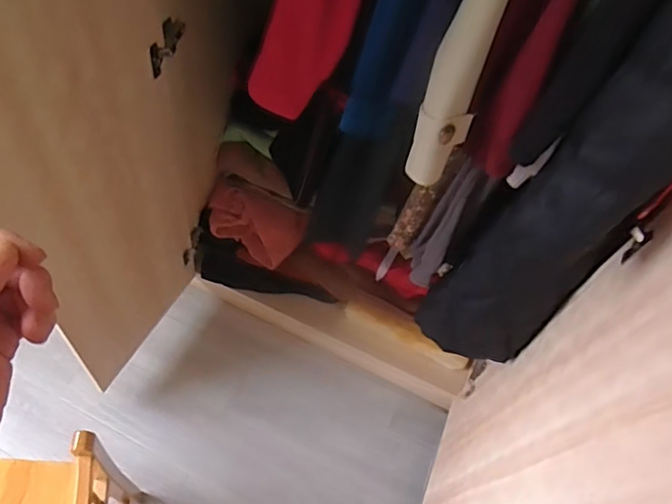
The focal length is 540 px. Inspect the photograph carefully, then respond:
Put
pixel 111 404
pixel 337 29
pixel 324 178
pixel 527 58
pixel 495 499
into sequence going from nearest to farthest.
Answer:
pixel 527 58
pixel 337 29
pixel 495 499
pixel 324 178
pixel 111 404

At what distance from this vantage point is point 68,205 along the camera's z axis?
798 millimetres

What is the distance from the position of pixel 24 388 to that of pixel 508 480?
3.496ft

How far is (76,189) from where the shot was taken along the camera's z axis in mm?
802

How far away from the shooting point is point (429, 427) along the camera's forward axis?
1338 millimetres

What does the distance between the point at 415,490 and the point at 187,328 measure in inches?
26.41

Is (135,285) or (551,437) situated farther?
(135,285)

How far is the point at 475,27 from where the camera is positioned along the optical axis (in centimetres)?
59.8

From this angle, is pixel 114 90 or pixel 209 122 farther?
pixel 209 122

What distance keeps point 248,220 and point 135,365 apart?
0.469m

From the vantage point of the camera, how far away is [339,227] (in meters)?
1.137

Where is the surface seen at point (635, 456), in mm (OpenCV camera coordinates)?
(281, 195, 562)

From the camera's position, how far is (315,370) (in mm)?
1406

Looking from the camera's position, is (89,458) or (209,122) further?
(209,122)

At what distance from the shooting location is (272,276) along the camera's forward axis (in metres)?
1.349

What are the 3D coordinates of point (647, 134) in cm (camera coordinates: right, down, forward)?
(28.9, -11.0, 56.1)

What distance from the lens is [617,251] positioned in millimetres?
808

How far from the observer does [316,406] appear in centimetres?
137.8

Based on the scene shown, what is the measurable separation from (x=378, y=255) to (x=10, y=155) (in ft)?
2.771

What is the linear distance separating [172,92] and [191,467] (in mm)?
891

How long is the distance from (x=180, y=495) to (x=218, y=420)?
0.639 feet

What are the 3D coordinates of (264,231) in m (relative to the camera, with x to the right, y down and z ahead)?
(-0.176, -0.050, 1.295)

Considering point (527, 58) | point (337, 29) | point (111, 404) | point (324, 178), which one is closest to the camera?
point (527, 58)
